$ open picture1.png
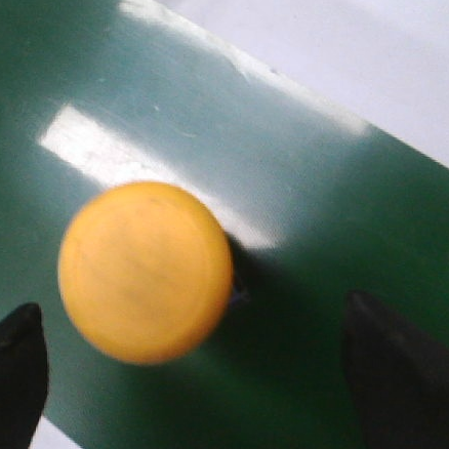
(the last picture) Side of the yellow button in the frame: left.
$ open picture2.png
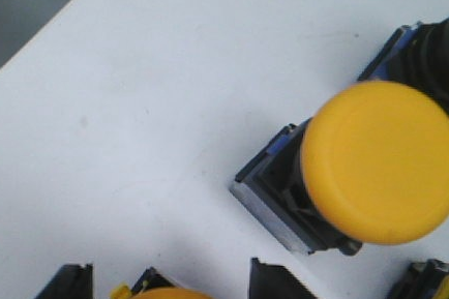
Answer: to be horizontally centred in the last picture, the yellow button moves left.
